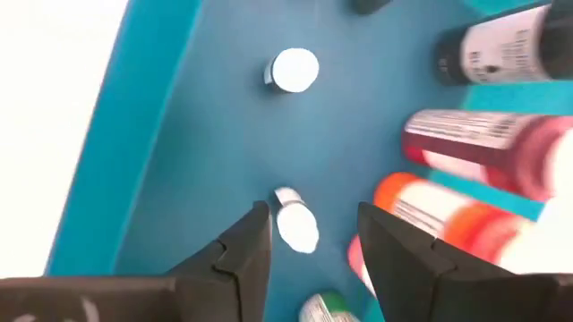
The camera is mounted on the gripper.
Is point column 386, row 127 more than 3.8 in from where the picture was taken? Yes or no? Yes.
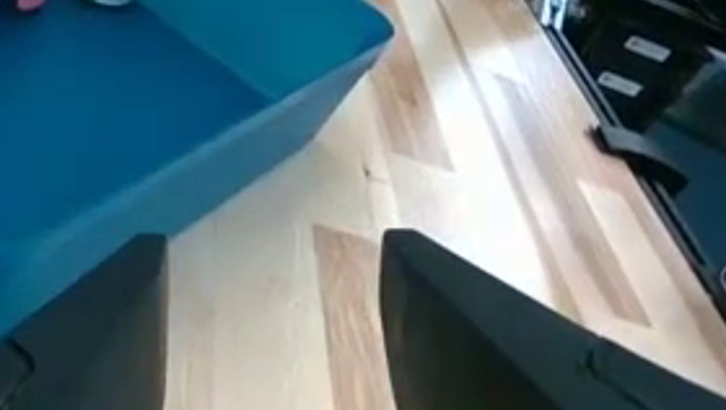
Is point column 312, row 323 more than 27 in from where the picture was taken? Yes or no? No.
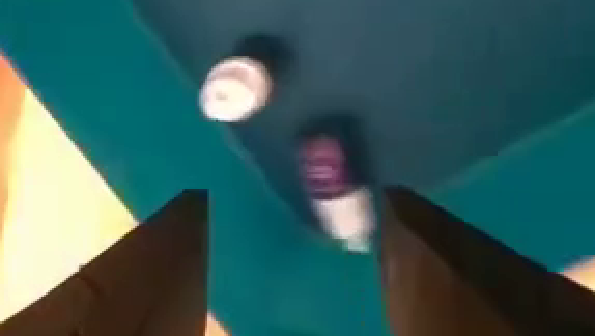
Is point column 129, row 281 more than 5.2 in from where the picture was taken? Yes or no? No.
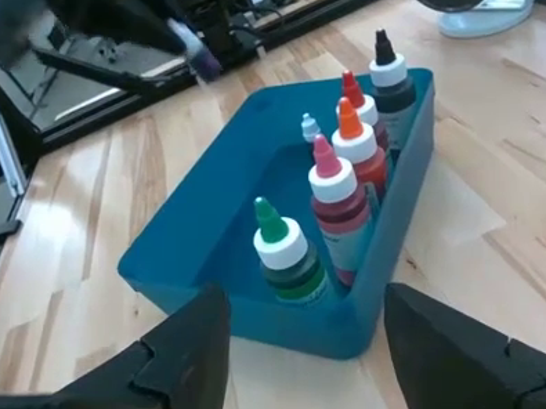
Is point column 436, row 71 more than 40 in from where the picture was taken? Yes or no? No.
